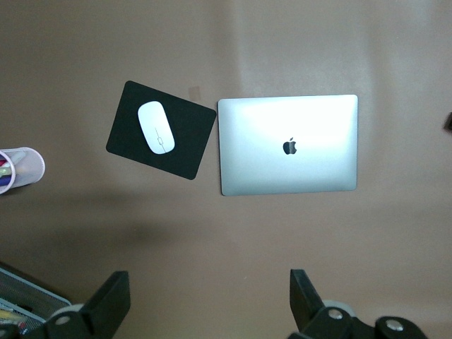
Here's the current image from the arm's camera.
Teleop here, how wide is the silver-grey laptop seen at (286, 144) so I can set the jaws? Answer in a sentence.
=> The physical width of the silver-grey laptop seen at (286, 144) comes out to 21.0 centimeters.
Tell me how long the silver-grey laptop seen at (286, 144) is, end to end. Answer in a sentence.
=> Judging from the image, the silver-grey laptop seen at (286, 144) is about 30.1 centimeters long.
